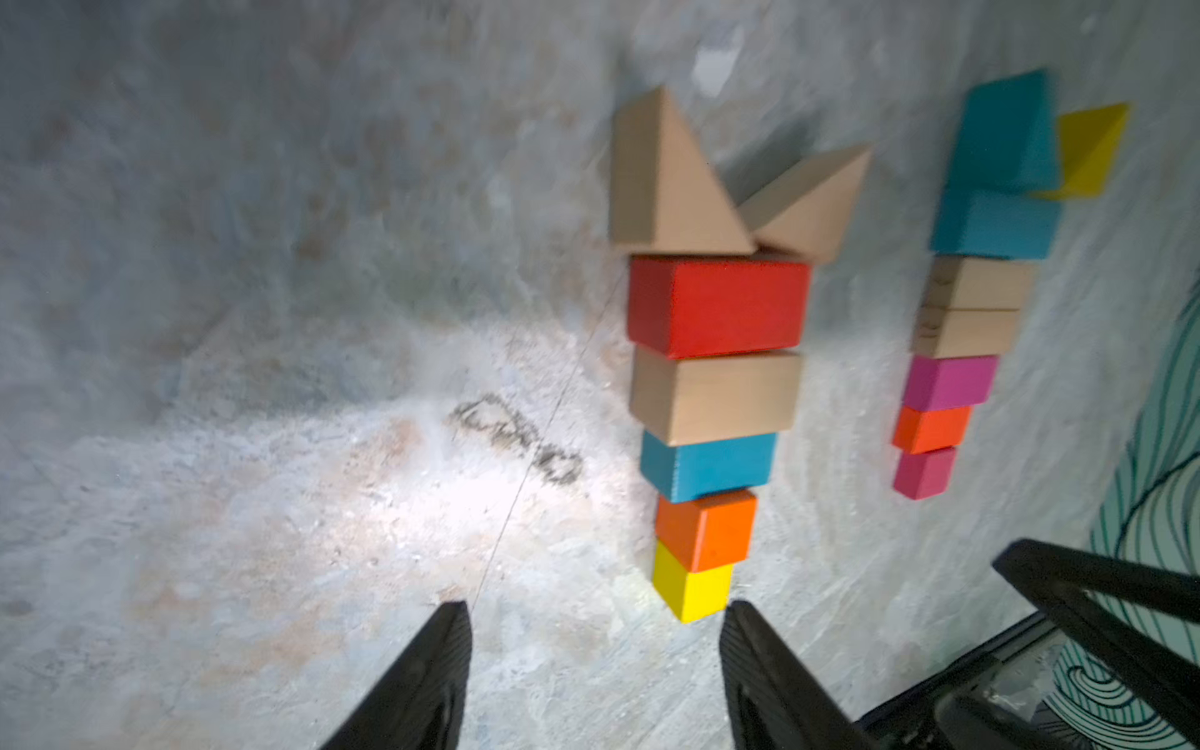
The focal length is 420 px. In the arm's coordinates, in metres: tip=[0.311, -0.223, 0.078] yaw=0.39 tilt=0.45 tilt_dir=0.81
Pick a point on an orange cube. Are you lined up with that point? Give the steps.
Orange cube: pixel (702, 529)
Spot straight below the gripper: (517, 474)
Offset right in the image ≈ 0.064 m
Offset up in the image ≈ -0.023 m
Image right, in the arm's axes = (cos(yaw), sin(yaw)) = (cos(0.39), sin(0.39)) = (0.925, 0.380)
Image up, in the arm's axes = (-sin(yaw), cos(yaw)) = (-0.380, 0.925)
Move = offset right · image right + offset up · image up = 0.064 · (0.925, 0.380) + (-0.023) · (-0.380, 0.925) = (0.068, 0.003) m
New position = tip + move = (0.311, -0.223) + (0.068, 0.003) = (0.379, -0.220) m
Length of the move = √(0.068² + 0.003²) = 0.068 m
Lined up (within 0.02 m)? 0.068 ≥ 0.02, so no
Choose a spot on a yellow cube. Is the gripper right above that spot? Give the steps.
Yellow cube: pixel (694, 595)
Spot straight below the gripper: (517, 474)
Offset right in the image ≈ 0.067 m
Offset up in the image ≈ -0.057 m
Image right, in the arm's axes = (cos(yaw), sin(yaw)) = (cos(0.39), sin(0.39)) = (0.925, 0.380)
Image up, in the arm's axes = (-sin(yaw), cos(yaw)) = (-0.380, 0.925)
Move = offset right · image right + offset up · image up = 0.067 · (0.925, 0.380) + (-0.057) · (-0.380, 0.925) = (0.084, -0.027) m
New position = tip + move = (0.311, -0.223) + (0.084, -0.027) = (0.395, -0.250) m
Length of the move = √(0.084² + (-0.027)²) = 0.088 m
Lined up (within 0.02 m)? 0.088 ≥ 0.02, so no
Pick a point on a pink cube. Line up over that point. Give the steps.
Pink cube: pixel (947, 384)
Spot straight below the gripper: (517, 474)
Offset right in the image ≈ 0.239 m
Offset up in the image ≈ 0.007 m
Image right, in the arm's axes = (cos(yaw), sin(yaw)) = (cos(0.39), sin(0.39)) = (0.925, 0.380)
Image up, in the arm's axes = (-sin(yaw), cos(yaw)) = (-0.380, 0.925)
Move = offset right · image right + offset up · image up = 0.239 · (0.925, 0.380) + 0.007 · (-0.380, 0.925) = (0.218, 0.097) m
New position = tip + move = (0.311, -0.223) + (0.218, 0.097) = (0.529, -0.126) m
Length of the move = √(0.218² + 0.097²) = 0.239 m
Already lined up (within 0.02 m)? 0.239 ≥ 0.02, so no
